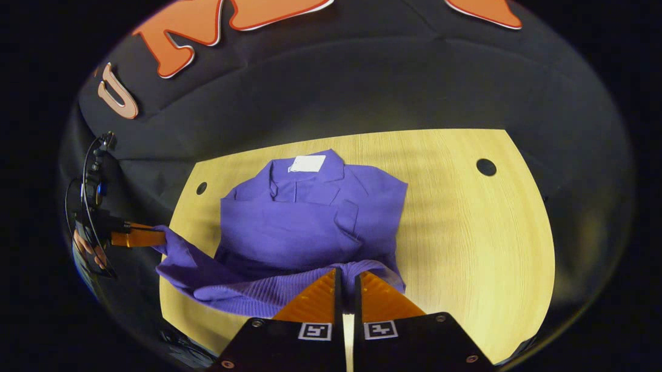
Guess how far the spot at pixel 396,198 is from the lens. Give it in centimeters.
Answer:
About 36.4 cm.
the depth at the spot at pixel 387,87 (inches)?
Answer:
About 12.7 in.
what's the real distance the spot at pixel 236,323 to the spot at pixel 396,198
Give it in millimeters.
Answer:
About 465 mm.
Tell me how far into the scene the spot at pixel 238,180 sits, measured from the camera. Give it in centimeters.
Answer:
About 53.6 cm.
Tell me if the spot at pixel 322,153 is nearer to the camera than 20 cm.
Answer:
Nope.
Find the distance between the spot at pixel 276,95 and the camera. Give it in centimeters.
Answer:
About 35.1 cm.
